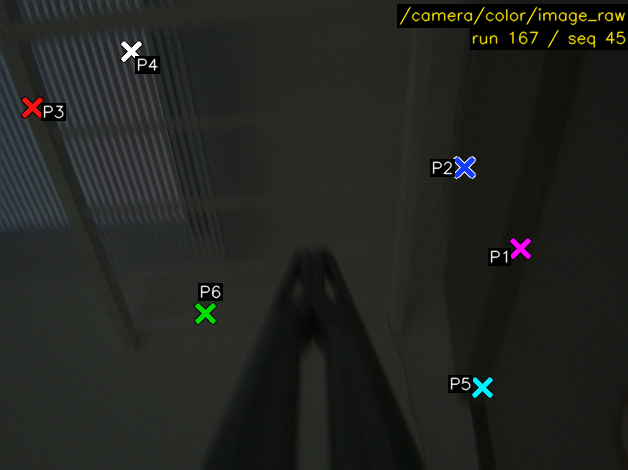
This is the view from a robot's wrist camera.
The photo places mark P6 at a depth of 102 centimetres.
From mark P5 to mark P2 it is 62 centimetres.
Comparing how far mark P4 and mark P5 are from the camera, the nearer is mark P4.
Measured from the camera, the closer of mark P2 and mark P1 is mark P1.
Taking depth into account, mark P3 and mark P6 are 70 centimetres apart.
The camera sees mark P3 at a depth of 65 centimetres.
